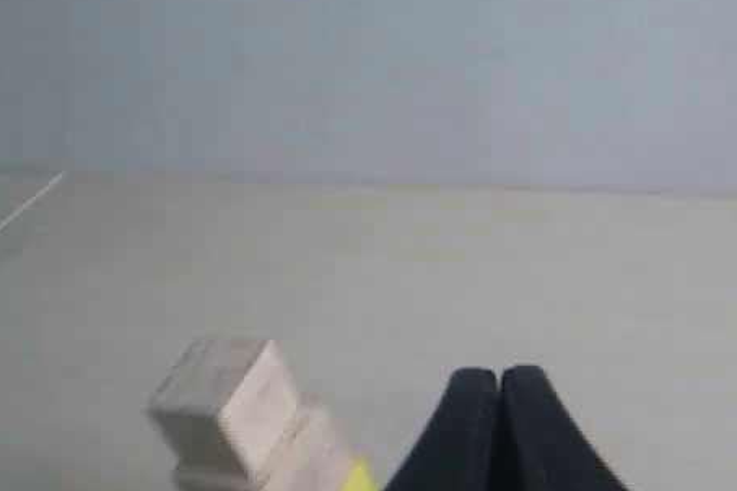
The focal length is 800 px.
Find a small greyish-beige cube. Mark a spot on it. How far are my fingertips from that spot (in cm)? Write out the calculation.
Where the fingertips would meet: pixel (498, 430), depth ≈ 12.0 cm
Small greyish-beige cube: pixel (225, 405), depth ≈ 32.7 cm
Ahead = object depth − fingertip depth = 32.7 − 12.0 = 20.7 cm
Right of the fingertips ≈ -10.8 cm
Down from the fingertips ≈ 4.8 cm
Straight-line distance = √(ahead² + right² + down²) = √(20.7² + (-10.8)² + 4.8²) = 23.8 cm
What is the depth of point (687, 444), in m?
0.53
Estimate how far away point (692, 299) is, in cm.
62.5
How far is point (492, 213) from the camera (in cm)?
76.9
